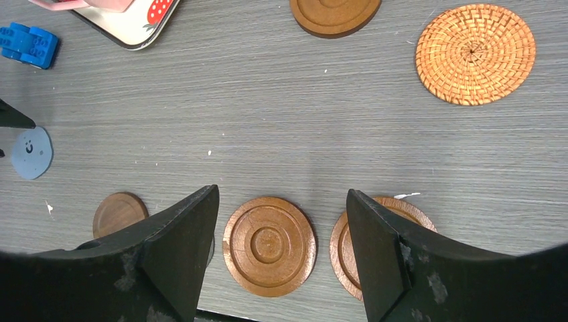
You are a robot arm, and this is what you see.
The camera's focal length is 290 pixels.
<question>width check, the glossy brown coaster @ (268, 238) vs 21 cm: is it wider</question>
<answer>Nope</answer>
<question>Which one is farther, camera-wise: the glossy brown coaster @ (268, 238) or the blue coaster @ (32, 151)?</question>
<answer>The blue coaster</answer>
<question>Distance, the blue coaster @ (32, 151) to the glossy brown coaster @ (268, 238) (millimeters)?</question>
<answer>415 mm</answer>
